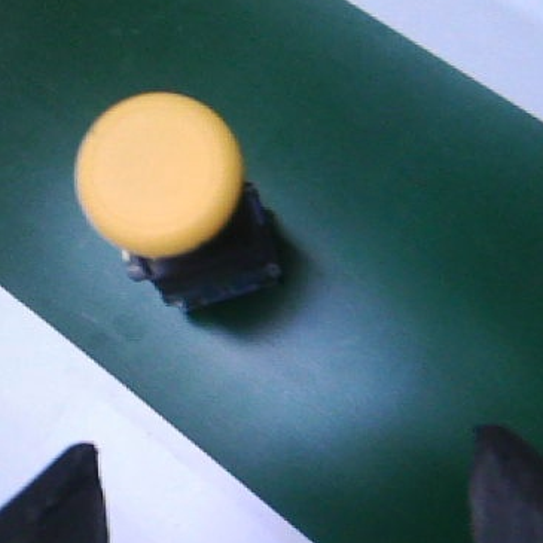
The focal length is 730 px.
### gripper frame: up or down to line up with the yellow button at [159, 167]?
Up.

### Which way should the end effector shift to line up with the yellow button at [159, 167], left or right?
Left.

